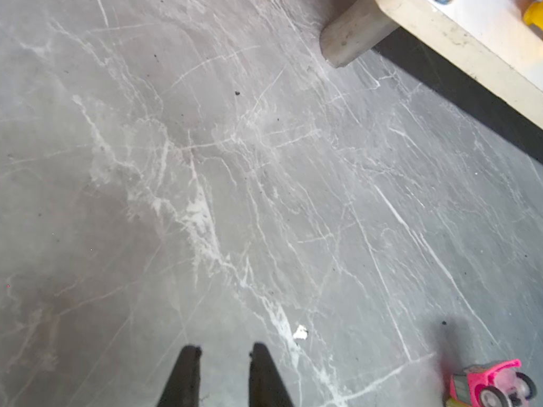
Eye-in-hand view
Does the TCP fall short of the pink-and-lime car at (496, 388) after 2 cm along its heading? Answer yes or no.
yes

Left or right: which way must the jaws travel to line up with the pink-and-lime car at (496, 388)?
right

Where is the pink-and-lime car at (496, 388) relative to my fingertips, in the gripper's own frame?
12.9 cm to the right, then 7.6 cm down, then 4.1 cm forward

